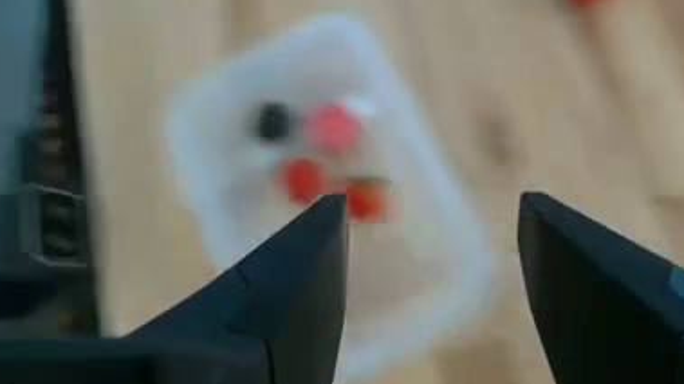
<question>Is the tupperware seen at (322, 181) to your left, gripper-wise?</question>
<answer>Yes</answer>
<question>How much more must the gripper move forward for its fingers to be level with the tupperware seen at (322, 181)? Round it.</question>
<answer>21 centimetres</answer>
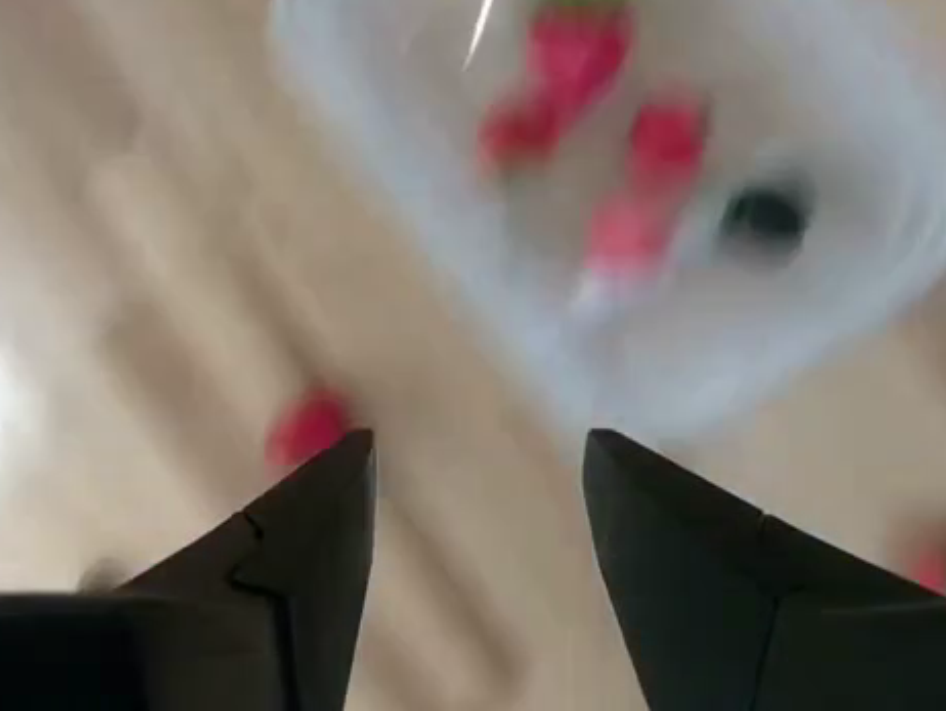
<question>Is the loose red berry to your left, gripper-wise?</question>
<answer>Yes</answer>
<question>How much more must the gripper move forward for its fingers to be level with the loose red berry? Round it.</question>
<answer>14 centimetres</answer>
